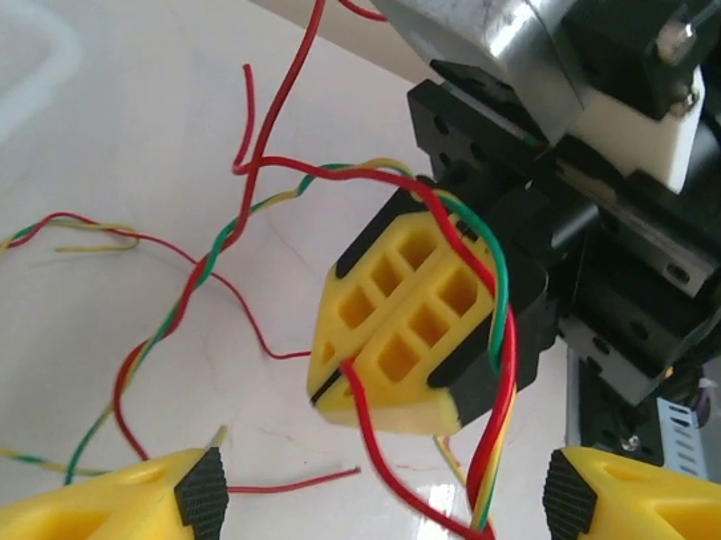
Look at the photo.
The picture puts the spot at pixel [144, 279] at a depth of 35 cm.
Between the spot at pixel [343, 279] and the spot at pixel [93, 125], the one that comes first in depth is the spot at pixel [343, 279].
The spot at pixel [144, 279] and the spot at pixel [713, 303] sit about 32 cm from each other.
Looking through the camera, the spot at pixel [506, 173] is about 14 cm away.
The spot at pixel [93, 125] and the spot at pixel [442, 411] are 39 cm apart.
